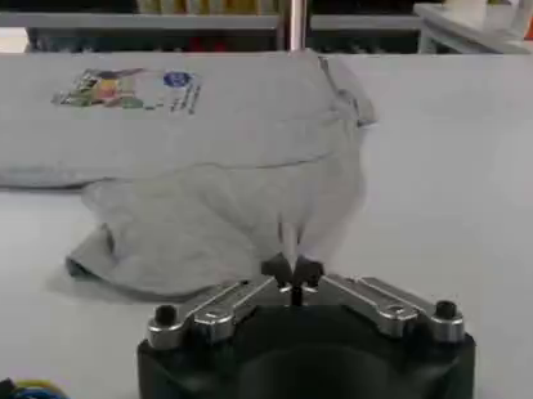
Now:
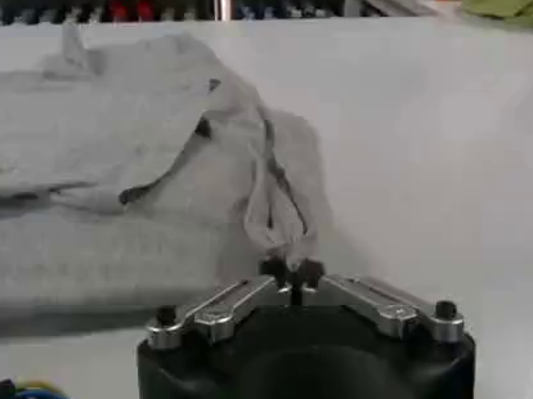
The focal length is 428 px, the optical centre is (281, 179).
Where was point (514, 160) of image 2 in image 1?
out of view
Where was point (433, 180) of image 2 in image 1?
out of view
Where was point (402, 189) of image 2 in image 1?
out of view
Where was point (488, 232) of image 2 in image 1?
out of view
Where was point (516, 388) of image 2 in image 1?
out of view
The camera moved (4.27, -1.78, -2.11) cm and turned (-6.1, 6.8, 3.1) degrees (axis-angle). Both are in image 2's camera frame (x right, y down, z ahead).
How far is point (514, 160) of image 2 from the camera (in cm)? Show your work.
Same point in image 1: out of view, so can't triangulate
Estimated depth: about 35.6 cm
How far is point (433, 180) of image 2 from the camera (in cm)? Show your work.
Same point in image 1: out of view, so can't triangulate
Estimated depth: about 32.6 cm
